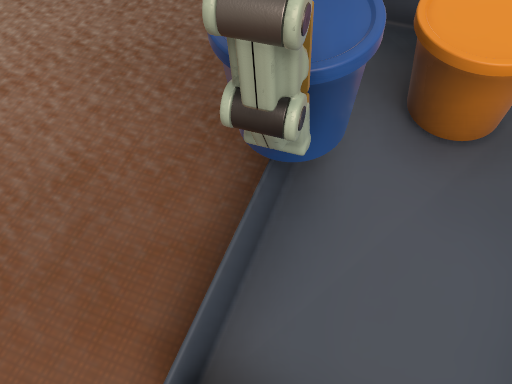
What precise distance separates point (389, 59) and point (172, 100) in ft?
0.601

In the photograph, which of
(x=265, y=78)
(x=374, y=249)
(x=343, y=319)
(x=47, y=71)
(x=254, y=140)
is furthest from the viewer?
(x=47, y=71)

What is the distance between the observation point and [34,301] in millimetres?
292

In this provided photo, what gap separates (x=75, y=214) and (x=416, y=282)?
0.751ft

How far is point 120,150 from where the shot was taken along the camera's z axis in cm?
35.7

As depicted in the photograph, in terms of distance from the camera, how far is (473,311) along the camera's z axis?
0.271m

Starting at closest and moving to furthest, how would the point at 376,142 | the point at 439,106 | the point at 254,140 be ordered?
the point at 254,140, the point at 439,106, the point at 376,142

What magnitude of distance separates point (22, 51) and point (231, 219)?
269mm

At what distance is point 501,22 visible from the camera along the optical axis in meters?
0.291

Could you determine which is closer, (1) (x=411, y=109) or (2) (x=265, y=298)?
(2) (x=265, y=298)

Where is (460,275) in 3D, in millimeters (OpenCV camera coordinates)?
(123, 50, 284)

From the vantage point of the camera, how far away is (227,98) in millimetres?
198

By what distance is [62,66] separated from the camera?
0.415 meters

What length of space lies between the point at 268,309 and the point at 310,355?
0.035 metres

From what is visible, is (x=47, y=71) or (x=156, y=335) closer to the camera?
(x=156, y=335)

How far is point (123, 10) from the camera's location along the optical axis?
456 millimetres

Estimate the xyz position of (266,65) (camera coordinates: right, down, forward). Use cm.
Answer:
(0.4, -4.6, 17.2)

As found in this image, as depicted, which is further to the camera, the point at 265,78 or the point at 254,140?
the point at 254,140

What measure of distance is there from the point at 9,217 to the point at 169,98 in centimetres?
14.9

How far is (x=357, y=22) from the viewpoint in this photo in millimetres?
227

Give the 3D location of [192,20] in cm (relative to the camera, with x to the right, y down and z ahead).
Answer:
(-5.9, -16.1, 44.2)

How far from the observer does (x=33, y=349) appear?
275 mm

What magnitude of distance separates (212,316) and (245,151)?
14.0 cm
